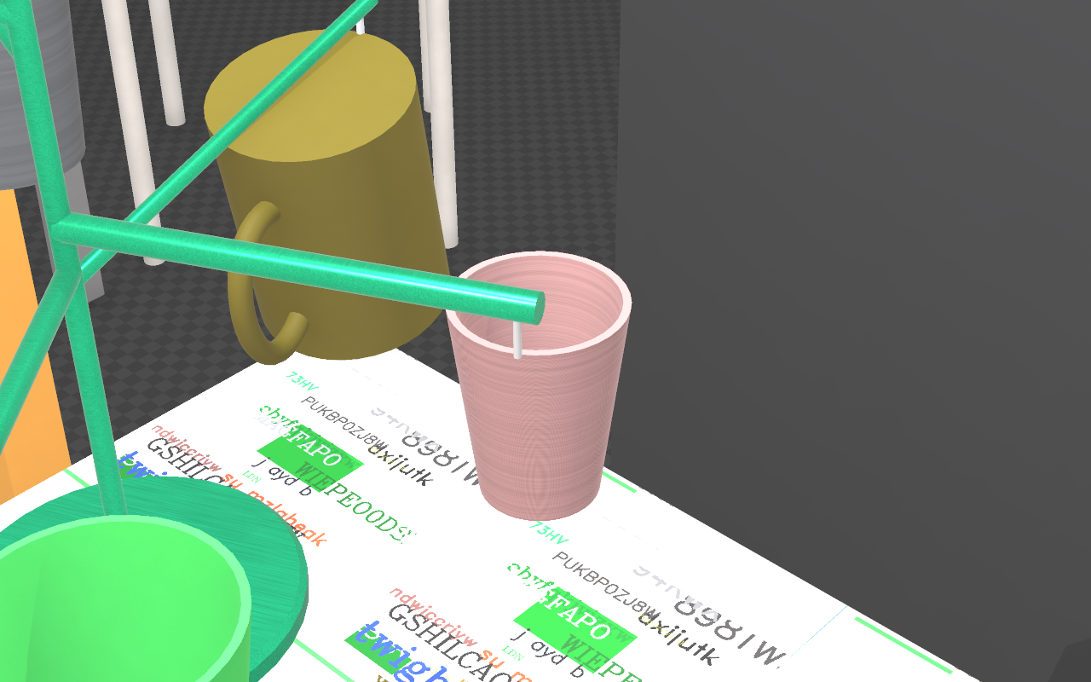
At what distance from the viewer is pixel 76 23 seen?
284.7 cm

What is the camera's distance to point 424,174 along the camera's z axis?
71.4cm

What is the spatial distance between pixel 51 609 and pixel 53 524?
220 millimetres

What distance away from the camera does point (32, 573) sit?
0.534m

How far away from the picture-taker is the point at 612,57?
8.975 feet

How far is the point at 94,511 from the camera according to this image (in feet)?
2.501

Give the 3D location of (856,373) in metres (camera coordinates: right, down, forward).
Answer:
(0.179, 0.019, 1.002)

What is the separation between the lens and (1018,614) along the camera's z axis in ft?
3.267

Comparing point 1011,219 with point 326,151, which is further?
point 1011,219

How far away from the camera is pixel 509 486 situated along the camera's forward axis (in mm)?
634

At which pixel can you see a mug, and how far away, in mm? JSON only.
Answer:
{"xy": [329, 193], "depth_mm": 679}

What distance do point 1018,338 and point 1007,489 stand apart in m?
0.098

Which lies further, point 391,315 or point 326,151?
point 391,315

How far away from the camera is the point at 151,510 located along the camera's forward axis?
76.3 centimetres

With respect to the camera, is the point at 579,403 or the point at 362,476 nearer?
the point at 579,403

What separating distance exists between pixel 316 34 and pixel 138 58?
2.113 metres

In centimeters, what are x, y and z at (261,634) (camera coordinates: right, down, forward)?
(-11.4, 11.8, 70.0)

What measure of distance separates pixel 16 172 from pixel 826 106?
0.426 m
